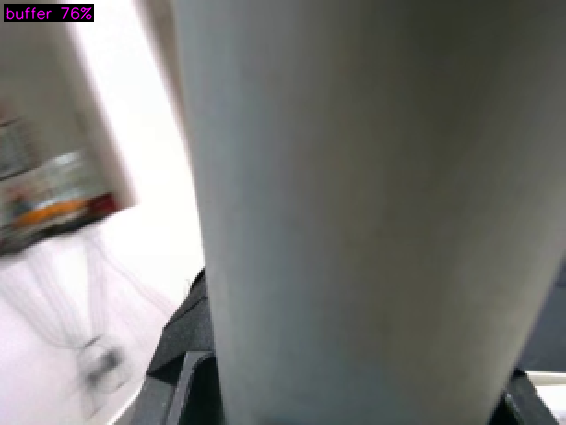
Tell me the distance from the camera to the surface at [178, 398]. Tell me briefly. Looks like 6.0 cm.
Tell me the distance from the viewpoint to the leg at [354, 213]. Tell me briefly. Looks like 4.3 cm.
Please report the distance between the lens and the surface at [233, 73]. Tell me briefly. It's roughly 4.2 cm from the lens.
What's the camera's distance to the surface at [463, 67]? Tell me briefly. Roughly 3.6 cm.
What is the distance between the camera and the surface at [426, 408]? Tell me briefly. 5.8 cm, roughly.
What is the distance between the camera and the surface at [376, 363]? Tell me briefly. It's roughly 5.3 cm from the lens.
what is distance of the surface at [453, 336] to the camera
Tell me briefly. 5.1 cm, roughly.
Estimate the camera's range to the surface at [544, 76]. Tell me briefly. Its depth is about 3.8 cm.
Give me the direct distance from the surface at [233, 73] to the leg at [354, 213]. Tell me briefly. 2.2 cm
